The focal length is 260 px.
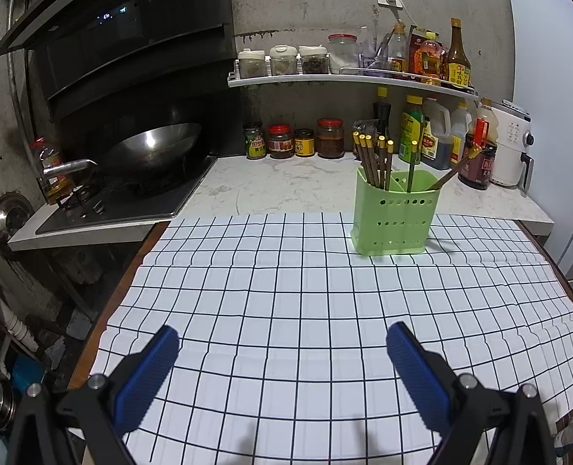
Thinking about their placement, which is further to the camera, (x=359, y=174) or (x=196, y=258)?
(x=196, y=258)

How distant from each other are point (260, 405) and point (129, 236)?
576 mm

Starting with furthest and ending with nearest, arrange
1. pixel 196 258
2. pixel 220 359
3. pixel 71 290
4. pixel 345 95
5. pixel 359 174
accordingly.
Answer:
pixel 71 290, pixel 345 95, pixel 196 258, pixel 359 174, pixel 220 359

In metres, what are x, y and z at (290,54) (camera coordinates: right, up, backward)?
(0.013, 0.524, -0.622)

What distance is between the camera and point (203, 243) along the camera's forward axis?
1.599 ft

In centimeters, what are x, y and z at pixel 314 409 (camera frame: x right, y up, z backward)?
(3.2, -19.3, -23.4)

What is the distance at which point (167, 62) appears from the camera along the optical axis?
0.670m

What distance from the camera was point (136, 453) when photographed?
174mm

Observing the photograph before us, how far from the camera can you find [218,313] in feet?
1.153

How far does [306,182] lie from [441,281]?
1.433 feet

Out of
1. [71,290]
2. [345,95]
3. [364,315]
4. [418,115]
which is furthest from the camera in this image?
[71,290]

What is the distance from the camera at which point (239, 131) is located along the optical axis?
0.866m

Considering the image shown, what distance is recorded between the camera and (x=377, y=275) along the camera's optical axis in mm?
395

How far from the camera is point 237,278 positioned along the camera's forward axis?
406 mm

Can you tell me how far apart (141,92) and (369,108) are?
32.15 inches

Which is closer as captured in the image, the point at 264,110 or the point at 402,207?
the point at 402,207

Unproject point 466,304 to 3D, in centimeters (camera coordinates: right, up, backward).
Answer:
(28.7, -10.7, -32.6)

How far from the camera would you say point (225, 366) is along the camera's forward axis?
280mm

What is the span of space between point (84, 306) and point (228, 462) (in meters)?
1.218

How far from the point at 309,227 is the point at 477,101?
2.542 feet

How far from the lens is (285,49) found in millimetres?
604

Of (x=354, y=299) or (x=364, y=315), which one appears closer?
(x=364, y=315)

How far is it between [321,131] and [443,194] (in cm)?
42.8
